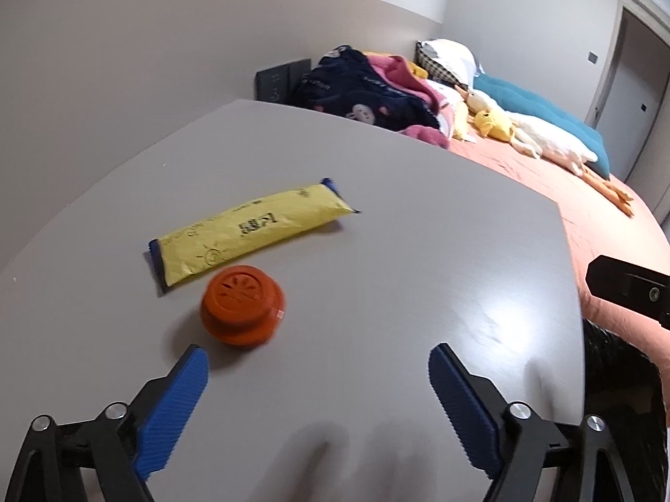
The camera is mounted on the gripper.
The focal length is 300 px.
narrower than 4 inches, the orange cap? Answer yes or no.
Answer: Yes
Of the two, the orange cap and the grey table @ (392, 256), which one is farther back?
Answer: The more distant is the grey table.
